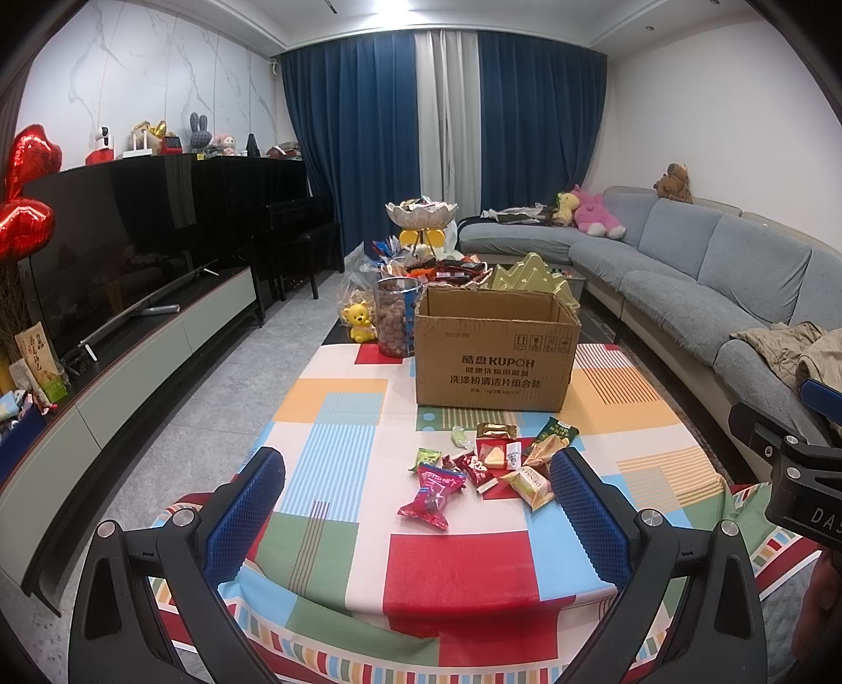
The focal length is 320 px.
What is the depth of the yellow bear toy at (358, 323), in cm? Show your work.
True span ≈ 8.7 cm
Endpoints: (352, 304), (365, 342)
Span in the image = sqrt((365 - 352)^2 + (342 - 304)^2) = 40 px
Depth = focal length * true span / span in the image = 320 * 8.7 / 40 = 69.6 cm
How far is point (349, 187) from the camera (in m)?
2.536
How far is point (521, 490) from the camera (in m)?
0.338
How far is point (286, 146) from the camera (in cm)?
223.9
